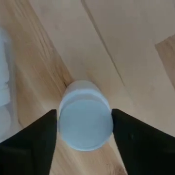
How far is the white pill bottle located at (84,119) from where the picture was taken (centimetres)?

About 10.0 cm

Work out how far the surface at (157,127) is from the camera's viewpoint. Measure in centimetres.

About 18.0 cm

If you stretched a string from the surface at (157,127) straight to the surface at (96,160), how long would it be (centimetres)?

About 7.8 cm

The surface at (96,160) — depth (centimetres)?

About 18.4 cm

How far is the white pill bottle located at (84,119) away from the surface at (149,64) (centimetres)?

About 10.3 cm

